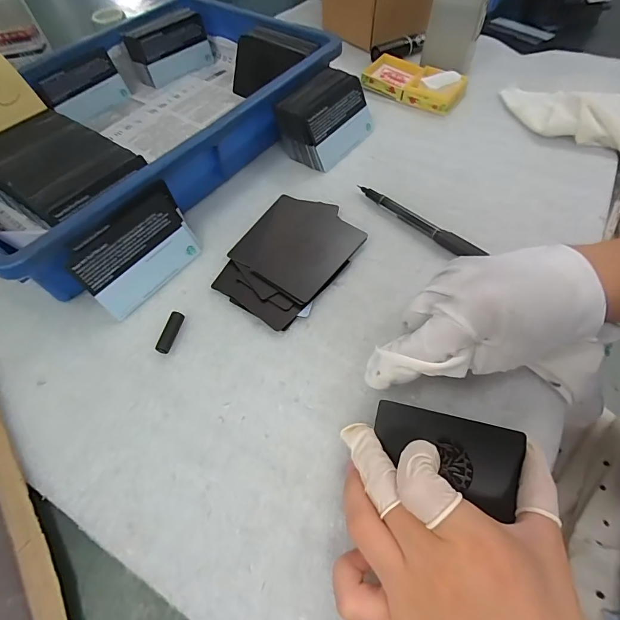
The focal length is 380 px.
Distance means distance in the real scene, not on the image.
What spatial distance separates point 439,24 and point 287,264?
34.2 cm

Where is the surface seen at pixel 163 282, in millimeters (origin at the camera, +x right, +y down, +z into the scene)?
(-117, -22, 302)

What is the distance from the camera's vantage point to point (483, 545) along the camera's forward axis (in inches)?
6.13

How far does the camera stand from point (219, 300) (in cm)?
29.2

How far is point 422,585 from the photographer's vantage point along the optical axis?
0.16 meters

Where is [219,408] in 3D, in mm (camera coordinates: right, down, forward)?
(-59, 64, 247)

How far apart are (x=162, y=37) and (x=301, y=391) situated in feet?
1.40

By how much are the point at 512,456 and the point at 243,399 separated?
166 millimetres

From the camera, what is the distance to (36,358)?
0.886ft

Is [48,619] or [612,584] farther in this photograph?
[612,584]

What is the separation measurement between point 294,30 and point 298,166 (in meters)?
0.15

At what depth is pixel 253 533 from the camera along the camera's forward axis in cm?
20.8

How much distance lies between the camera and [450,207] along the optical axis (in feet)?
1.11

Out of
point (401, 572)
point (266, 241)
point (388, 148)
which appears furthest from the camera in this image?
point (388, 148)

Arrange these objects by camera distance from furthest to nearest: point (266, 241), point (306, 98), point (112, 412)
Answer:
point (306, 98) > point (266, 241) > point (112, 412)

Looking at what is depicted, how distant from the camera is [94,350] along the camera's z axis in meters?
0.27

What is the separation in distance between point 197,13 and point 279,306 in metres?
0.40

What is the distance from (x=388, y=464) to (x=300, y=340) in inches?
4.20

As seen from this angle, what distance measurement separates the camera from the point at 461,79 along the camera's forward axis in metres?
0.42

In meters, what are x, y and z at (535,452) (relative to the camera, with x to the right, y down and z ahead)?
(0.128, 0.080, 0.215)

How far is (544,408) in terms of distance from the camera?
0.24 m

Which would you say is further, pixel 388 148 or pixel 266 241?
pixel 388 148

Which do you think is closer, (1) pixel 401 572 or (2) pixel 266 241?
(1) pixel 401 572
